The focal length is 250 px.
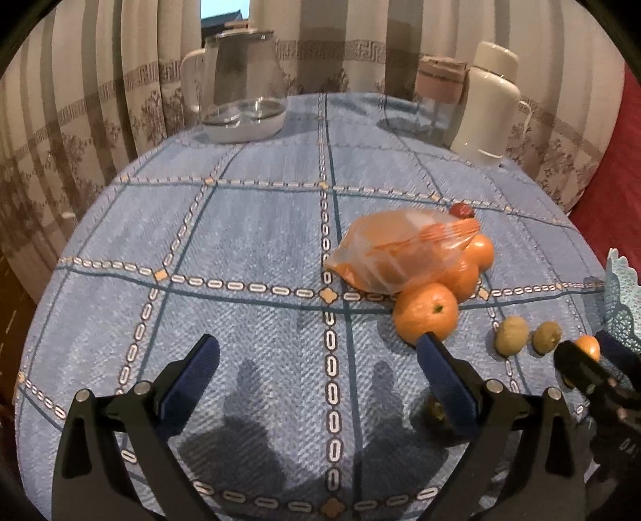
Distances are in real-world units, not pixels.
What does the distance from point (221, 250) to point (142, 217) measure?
0.106m

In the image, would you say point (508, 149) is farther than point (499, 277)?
Yes

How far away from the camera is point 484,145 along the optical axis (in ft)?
1.092

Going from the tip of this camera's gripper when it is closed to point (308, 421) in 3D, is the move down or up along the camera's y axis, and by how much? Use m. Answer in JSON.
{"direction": "down", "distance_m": 0.044}

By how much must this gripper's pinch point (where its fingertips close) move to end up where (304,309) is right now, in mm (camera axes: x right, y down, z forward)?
(-8, -6, 23)

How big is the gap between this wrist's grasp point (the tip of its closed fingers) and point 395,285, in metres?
0.050

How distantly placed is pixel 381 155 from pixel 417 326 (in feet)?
0.866

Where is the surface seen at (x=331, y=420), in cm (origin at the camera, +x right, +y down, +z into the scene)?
(0.7, 8.0, 10.7)

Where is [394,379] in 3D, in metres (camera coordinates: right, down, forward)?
(0.044, 0.065, 0.124)

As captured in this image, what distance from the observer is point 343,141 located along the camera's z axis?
1.115 ft

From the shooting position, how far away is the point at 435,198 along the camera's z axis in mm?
249

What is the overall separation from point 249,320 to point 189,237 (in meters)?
0.098

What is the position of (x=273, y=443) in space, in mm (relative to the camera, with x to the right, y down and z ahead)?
(-22, 88, 96)

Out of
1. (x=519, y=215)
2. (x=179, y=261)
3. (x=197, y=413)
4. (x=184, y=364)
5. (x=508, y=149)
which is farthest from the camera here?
(x=508, y=149)

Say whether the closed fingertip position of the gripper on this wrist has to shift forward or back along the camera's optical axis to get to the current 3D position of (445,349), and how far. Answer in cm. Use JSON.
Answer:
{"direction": "back", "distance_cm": 4.2}

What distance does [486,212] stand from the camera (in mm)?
242

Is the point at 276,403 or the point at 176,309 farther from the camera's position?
the point at 176,309

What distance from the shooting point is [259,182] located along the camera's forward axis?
0.248 m

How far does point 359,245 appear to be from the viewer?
135 millimetres

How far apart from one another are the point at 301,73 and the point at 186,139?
320 millimetres

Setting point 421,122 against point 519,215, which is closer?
point 519,215

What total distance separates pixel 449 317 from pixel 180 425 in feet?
0.451

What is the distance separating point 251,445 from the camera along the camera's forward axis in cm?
9.4

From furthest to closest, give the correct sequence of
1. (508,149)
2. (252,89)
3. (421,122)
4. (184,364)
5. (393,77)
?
1. (508,149)
2. (393,77)
3. (421,122)
4. (252,89)
5. (184,364)

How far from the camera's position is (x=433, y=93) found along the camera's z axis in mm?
311

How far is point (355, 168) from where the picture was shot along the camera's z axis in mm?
280

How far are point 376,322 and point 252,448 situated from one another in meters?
0.104
